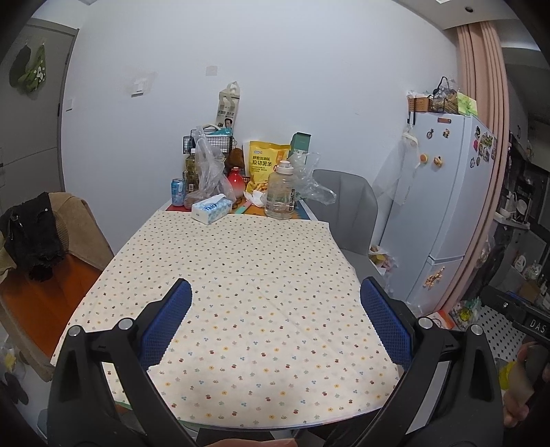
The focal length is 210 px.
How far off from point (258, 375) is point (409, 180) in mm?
1357

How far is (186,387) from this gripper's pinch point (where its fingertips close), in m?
0.277

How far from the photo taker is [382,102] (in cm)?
111.2

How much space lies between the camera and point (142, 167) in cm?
114.5

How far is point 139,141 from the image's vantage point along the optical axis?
3.537ft

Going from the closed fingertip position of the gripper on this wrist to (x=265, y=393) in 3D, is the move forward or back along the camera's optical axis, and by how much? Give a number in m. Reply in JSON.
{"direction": "forward", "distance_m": 0.113}

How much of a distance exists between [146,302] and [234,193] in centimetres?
64.7

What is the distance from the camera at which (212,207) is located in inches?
28.92

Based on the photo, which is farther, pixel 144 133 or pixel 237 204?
pixel 144 133

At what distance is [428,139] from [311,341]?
4.318ft

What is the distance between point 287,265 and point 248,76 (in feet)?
3.479

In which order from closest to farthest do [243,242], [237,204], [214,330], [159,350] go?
[159,350], [214,330], [243,242], [237,204]

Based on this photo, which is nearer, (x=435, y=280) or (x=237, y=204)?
(x=237, y=204)

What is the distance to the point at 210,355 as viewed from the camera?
29.5 cm

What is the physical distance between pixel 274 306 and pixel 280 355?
0.125 meters

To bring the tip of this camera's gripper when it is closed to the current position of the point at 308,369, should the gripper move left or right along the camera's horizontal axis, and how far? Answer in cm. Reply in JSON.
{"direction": "right", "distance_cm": 5.8}

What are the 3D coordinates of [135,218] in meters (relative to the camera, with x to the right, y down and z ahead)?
(-0.989, -0.017, 1.268)

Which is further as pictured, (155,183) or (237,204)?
(155,183)

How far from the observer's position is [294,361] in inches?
12.03

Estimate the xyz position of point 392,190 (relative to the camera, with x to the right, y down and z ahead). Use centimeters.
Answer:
(83.2, -21.4, 131.8)

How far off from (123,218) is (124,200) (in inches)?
5.51

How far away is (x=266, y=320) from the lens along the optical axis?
389 millimetres

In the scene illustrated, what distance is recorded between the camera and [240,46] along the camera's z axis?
0.920 meters

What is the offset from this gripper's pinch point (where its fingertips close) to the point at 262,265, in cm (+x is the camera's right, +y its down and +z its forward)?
(-3.2, 8.5, 42.9)

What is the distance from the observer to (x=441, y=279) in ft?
3.468

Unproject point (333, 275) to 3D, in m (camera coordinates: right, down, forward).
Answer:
(0.161, 0.150, 0.549)

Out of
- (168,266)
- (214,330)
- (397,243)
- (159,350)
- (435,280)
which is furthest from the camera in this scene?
(397,243)
